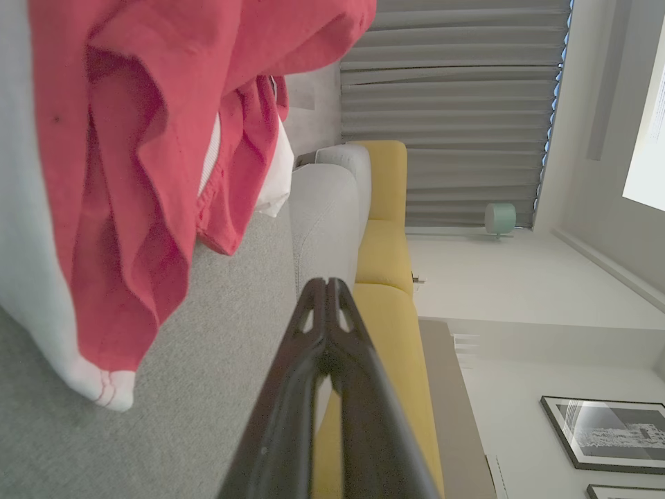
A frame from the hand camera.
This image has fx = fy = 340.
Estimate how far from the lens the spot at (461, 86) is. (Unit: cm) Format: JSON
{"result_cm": 334.6}
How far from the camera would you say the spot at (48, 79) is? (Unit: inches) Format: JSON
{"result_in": 2.9}
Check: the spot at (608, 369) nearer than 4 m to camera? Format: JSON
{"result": true}
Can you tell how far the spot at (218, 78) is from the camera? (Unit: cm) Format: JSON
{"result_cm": 9.9}
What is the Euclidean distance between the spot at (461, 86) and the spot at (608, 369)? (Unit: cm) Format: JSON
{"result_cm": 270.6}
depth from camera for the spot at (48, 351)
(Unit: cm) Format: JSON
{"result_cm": 10.1}
